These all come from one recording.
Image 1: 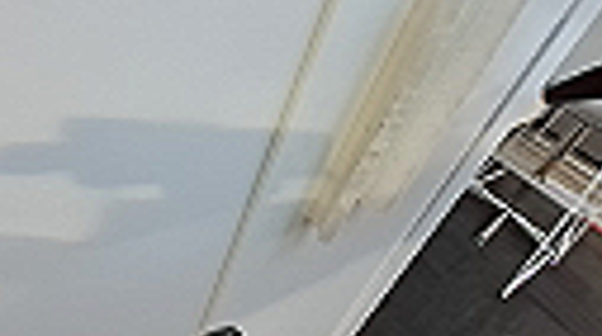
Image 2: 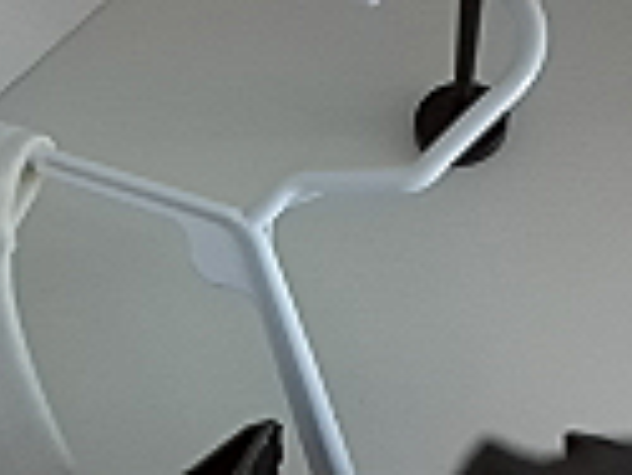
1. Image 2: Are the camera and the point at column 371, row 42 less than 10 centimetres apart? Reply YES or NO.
NO
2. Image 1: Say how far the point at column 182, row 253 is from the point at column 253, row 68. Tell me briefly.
Somewhere around 14.1 centimetres.
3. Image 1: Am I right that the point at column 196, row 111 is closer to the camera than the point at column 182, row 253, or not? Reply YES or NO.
YES
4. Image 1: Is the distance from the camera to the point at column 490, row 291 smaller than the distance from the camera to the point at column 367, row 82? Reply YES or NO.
NO
